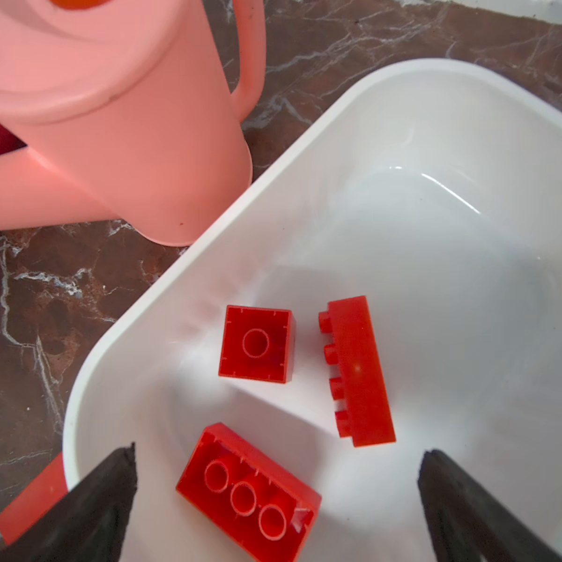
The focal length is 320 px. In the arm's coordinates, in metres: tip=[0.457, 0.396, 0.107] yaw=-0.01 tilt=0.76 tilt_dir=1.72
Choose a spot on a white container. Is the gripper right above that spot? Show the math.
White container: pixel (536, 268)
Spot straight below the gripper: (292, 426)
Error right in the image ≈ 0.136 m
Error up in the image ≈ 0.077 m
Image right, in the arm's axes = (cos(yaw), sin(yaw)) = (cos(-0.01), sin(-0.01)) = (1.000, -0.010)
Image up, in the arm's axes = (-sin(yaw), cos(yaw)) = (0.010, 1.000)
Move = error right × image right + error up × image up = 0.136 × (1.000, -0.010) + 0.077 × (0.010, 1.000) = (0.137, 0.076) m
Goal = tip + move = (0.457, 0.396) + (0.137, 0.076) = (0.594, 0.472) m
Length of the move = √(0.137² + 0.076²) = 0.157 m
Lined up (within 0.02 m)? 0.157 ≥ 0.02, so no
